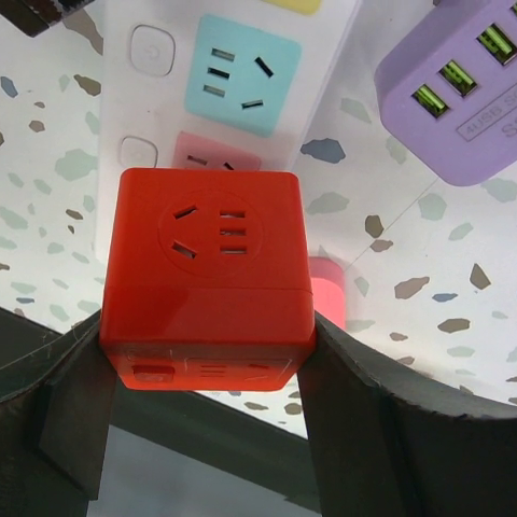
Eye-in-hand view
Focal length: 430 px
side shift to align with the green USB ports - 7.7 centimeters right
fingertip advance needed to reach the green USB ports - 4.4 centimeters
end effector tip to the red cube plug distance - 2.9 centimeters
